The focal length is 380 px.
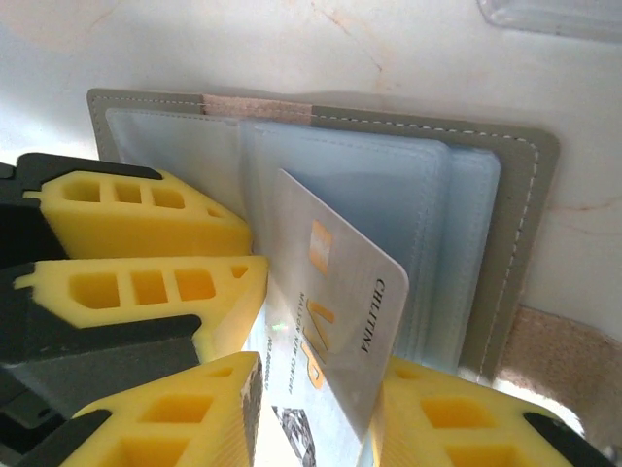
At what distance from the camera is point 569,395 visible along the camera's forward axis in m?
0.089

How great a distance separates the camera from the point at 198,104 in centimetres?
13.1

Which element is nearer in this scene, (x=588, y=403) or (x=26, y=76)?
(x=588, y=403)

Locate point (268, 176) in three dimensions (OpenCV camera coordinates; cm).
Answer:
(-1.2, -1.7, 11.7)

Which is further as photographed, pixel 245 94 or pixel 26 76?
pixel 26 76

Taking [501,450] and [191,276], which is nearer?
[501,450]

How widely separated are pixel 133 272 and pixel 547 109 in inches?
3.95

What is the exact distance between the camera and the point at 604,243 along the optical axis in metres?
0.077

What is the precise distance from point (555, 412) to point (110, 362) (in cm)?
10.5

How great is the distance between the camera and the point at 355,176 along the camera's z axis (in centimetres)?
9.9

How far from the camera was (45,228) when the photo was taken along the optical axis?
0.104 meters

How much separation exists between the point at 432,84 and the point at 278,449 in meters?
0.156

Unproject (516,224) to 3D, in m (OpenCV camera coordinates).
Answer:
(0.046, -0.002, 0.085)

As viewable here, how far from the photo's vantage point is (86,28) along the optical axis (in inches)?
6.11

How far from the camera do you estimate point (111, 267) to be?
0.309 ft

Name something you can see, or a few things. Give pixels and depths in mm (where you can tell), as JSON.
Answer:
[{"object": "silver credit card", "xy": [340, 283], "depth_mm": 85}, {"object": "clear plastic box", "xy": [554, 15]}]

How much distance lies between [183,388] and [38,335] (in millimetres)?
32

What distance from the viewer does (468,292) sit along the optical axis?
0.096 meters
